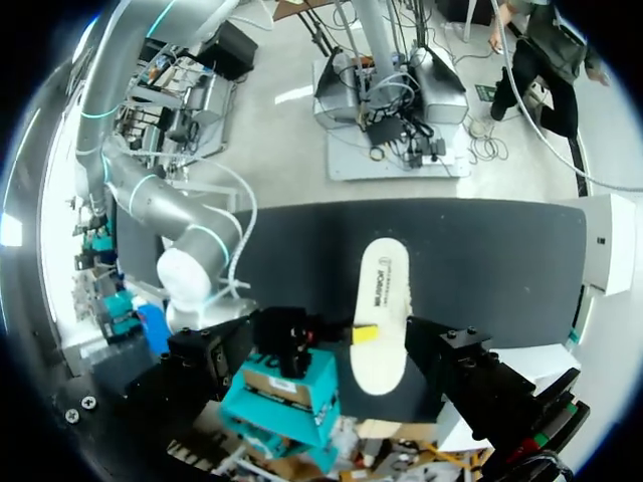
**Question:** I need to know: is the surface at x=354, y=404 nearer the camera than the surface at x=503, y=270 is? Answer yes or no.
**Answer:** No

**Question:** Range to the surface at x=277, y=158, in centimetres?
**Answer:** 137.0

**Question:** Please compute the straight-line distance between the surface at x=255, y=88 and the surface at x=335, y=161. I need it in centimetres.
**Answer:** 113.4

